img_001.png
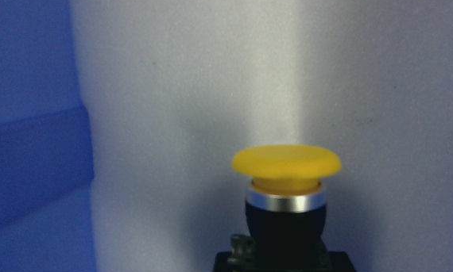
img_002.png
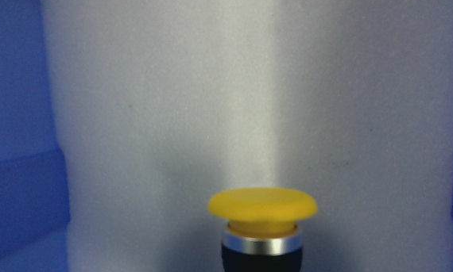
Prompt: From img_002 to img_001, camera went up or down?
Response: down

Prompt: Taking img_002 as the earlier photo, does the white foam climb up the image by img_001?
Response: yes

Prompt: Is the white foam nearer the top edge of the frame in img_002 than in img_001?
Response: no

